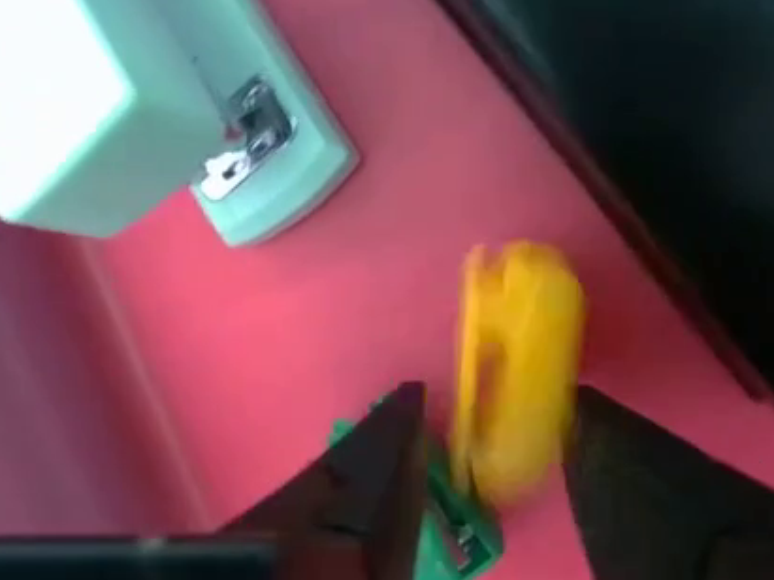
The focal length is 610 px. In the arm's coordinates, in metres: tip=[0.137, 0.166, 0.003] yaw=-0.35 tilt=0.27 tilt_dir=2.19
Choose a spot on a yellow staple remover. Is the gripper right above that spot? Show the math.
Yellow staple remover: pixel (516, 370)
Going straight down, the gripper lands at: (488, 402)
Gap right in the picture ≈ 0.006 m
Gap up in the picture ≈ 0.011 m
Picture right, in the arm's axes = (cos(yaw), sin(yaw)) = (cos(-0.35), sin(-0.35)) = (0.939, -0.343)
Picture up, in the arm's axes = (-sin(yaw), cos(yaw)) = (0.343, 0.939)
Move = gap right × picture right + gap up × picture up = 0.006 × (0.939, -0.343) + 0.011 × (0.343, 0.939) = (0.009, 0.008) m
New position = tip + move = (0.137, 0.166) + (0.009, 0.008) = (0.146, 0.174) m
Length of the move = √(0.009² + 0.008²) = 0.012 m
Lined up (within 0.02 m)? 0.012 < 0.02, so yes
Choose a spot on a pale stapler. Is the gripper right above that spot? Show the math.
Pale stapler: pixel (108, 93)
Going straight down, the gripper lands at: (488, 402)
Gap right in the picture ≈ -0.039 m
Gap up in the picture ≈ 0.050 m
Picture right, in the arm's axes = (cos(yaw), sin(yaw)) = (cos(-0.35), sin(-0.35)) = (0.939, -0.343)
Picture up, in the arm's axes = (-sin(yaw), cos(yaw)) = (0.343, 0.939)
Move = gap right × picture right + gap up × picture up = -0.039 × (0.939, -0.343) + 0.050 × (0.343, 0.939) = (-0.019, 0.060) m
New position = tip + move = (0.137, 0.166) + (-0.019, 0.060) = (0.118, 0.226) m
Length of the move = √((-0.019)² + 0.060²) = 0.063 m
Lined up (within 0.02 m)? 0.063 ≥ 0.02, so no
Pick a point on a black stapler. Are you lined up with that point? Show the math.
Black stapler: pixel (767, 159)
Going straight down, the gripper lands at: (488, 402)
Gap right in the picture ≈ 0.032 m
Gap up in the picture ≈ 0.041 m
Picture right, in the arm's axes = (cos(yaw), sin(yaw)) = (cos(-0.35), sin(-0.35)) = (0.939, -0.343)
Picture up, in the arm's axes = (-sin(yaw), cos(yaw)) = (0.343, 0.939)
Move = gap right × picture right + gap up × picture up = 0.032 × (0.939, -0.343) + 0.041 × (0.343, 0.939) = (0.044, 0.028) m
New position = tip + move = (0.137, 0.166) + (0.044, 0.028) = (0.181, 0.194) m
Length of the move = √(0.044² + 0.028²) = 0.052 m
Lined up (within 0.02 m)? 0.052 ≥ 0.02, so no
